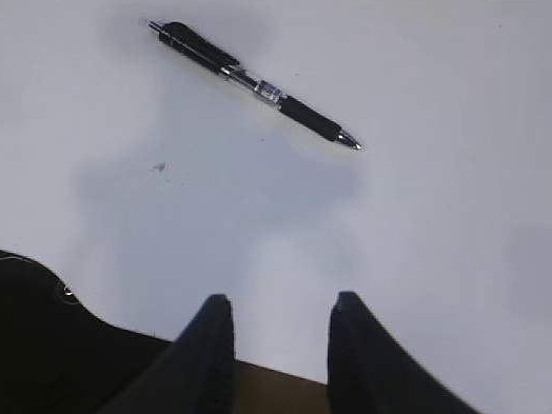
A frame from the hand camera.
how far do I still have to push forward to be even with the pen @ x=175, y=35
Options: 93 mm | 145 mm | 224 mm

224 mm

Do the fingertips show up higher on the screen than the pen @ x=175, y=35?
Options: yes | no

no

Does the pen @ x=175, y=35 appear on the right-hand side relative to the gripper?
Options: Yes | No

No

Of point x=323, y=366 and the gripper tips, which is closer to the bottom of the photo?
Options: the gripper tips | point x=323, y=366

point x=323, y=366

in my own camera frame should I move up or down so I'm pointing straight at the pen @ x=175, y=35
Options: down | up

up

